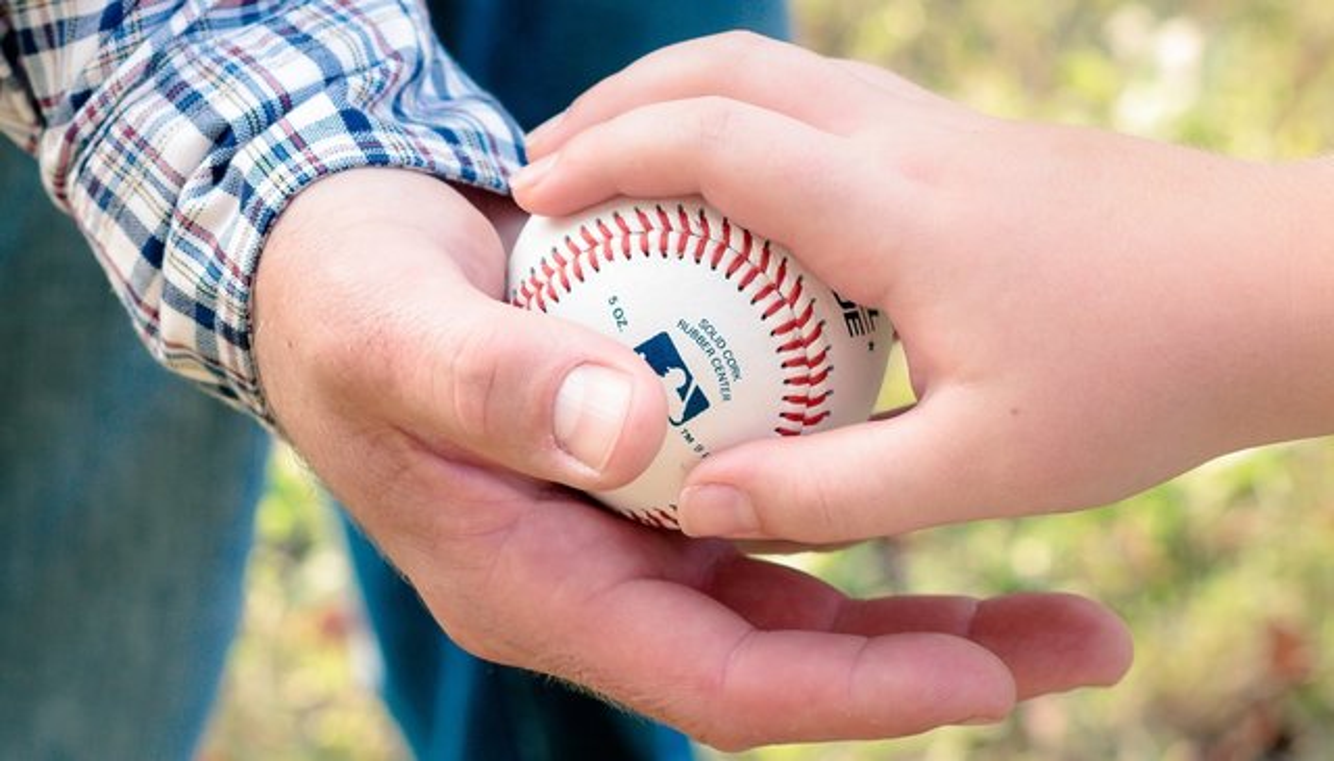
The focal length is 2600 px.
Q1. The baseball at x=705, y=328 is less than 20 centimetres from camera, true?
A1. Nope

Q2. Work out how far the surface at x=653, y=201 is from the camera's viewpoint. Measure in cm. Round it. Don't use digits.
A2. Forty-eight centimetres

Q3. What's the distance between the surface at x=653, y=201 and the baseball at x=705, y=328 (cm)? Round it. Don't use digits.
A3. Three centimetres

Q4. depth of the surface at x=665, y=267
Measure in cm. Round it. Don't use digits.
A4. Forty-eight centimetres

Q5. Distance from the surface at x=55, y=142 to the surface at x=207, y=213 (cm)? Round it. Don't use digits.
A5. Five centimetres

